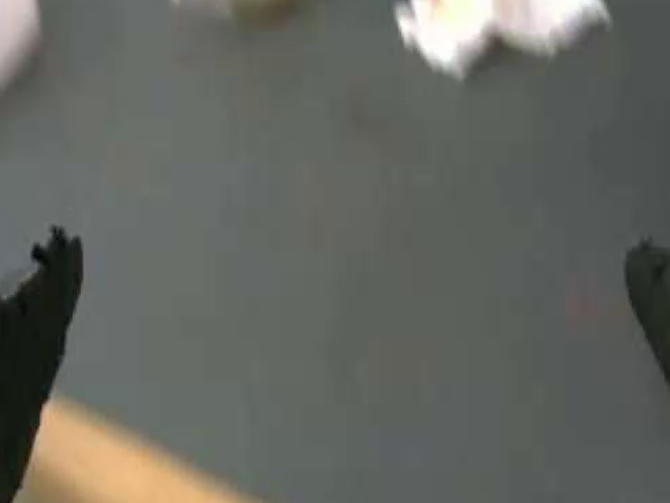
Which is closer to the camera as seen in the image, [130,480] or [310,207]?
[130,480]

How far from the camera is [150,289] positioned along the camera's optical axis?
31.8 centimetres

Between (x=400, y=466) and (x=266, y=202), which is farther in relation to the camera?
(x=266, y=202)

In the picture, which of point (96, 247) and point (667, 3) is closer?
point (96, 247)

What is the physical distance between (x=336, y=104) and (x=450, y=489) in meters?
0.211

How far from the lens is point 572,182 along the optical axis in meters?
0.338

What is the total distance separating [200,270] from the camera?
32.4 centimetres

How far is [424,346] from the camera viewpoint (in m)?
0.283

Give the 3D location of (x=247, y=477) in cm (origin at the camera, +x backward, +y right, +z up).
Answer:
(-25.2, -3.3, -6.4)

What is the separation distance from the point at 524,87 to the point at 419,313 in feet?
0.503

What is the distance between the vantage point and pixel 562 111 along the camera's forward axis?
14.81 inches

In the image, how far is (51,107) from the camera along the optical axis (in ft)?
1.412

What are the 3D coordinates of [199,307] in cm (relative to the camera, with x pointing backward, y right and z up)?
(-30.9, -6.2, -2.0)

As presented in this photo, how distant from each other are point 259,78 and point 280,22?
6.0 centimetres

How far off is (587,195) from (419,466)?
0.479ft

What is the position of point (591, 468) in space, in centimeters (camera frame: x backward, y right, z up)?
(-24.1, 9.0, -5.8)

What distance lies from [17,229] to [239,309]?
13.8cm

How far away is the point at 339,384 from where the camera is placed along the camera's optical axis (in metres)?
0.275

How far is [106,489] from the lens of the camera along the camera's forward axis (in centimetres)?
25.6

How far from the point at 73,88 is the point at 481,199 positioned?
0.276m

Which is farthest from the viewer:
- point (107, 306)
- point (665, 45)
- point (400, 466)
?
point (665, 45)

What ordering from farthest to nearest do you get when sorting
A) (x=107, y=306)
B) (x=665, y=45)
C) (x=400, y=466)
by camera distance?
(x=665, y=45), (x=107, y=306), (x=400, y=466)

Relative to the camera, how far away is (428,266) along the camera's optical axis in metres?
0.310
